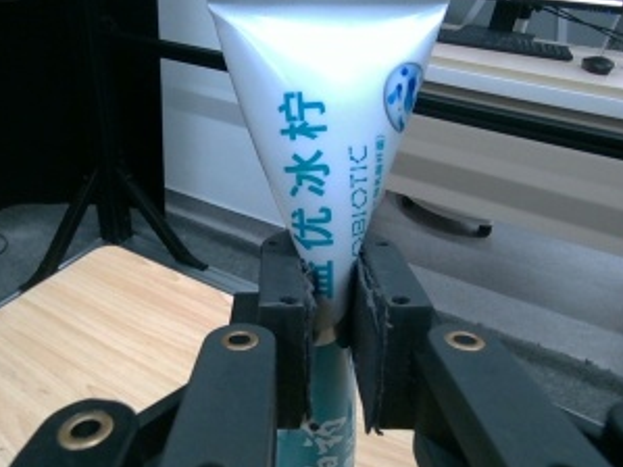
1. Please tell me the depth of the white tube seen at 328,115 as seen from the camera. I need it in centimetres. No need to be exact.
Somewhere near 8 centimetres.
